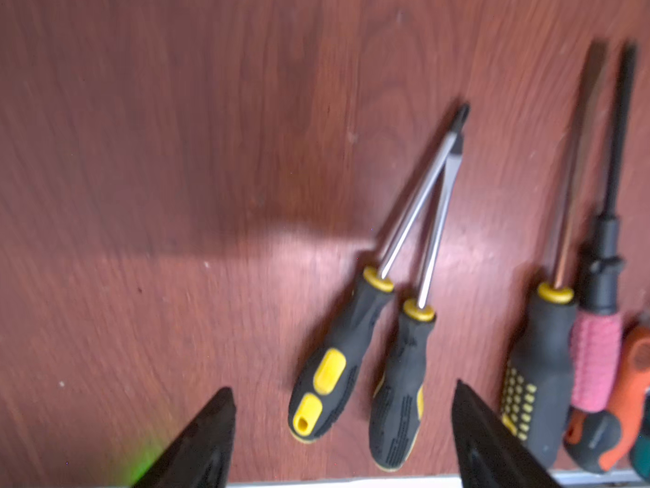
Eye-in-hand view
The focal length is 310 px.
The gripper's remaining advance to be level with the orange-and-black-handled screwdriver at [601, 434] is 3.8 centimetres.
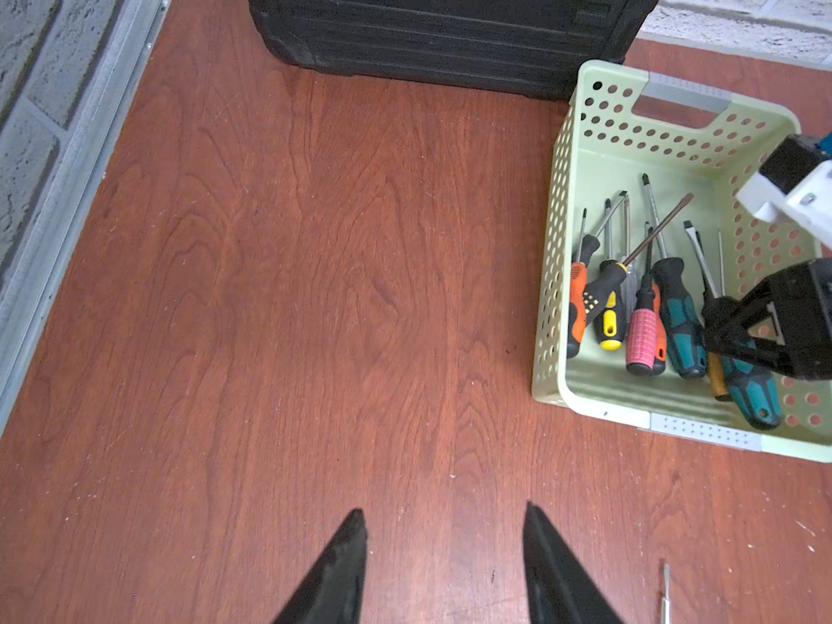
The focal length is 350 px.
The gripper's remaining advance to be level with the pale green perforated bin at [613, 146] is 36.9 centimetres.
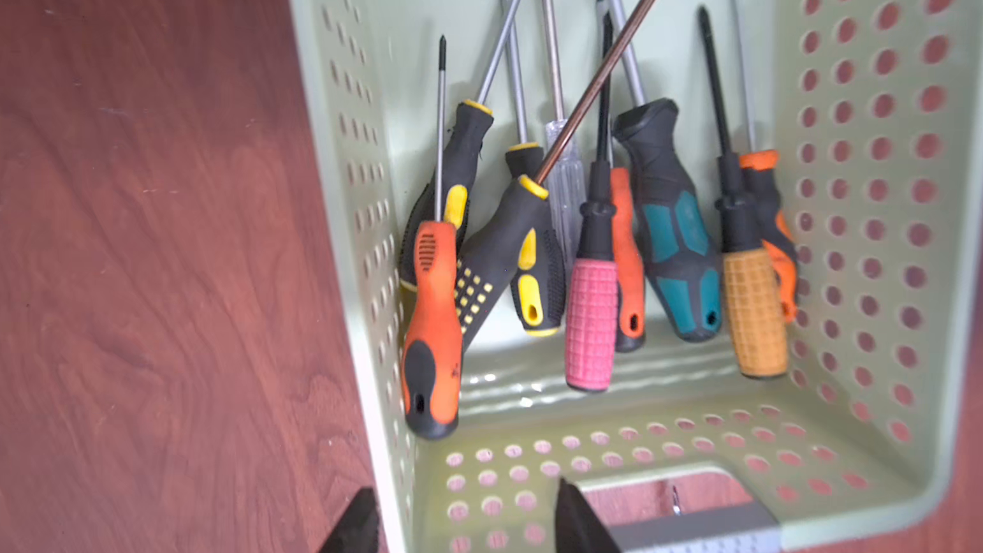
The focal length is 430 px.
The gripper's remaining advance to be level with the pale green perforated bin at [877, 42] is 11.8 centimetres.
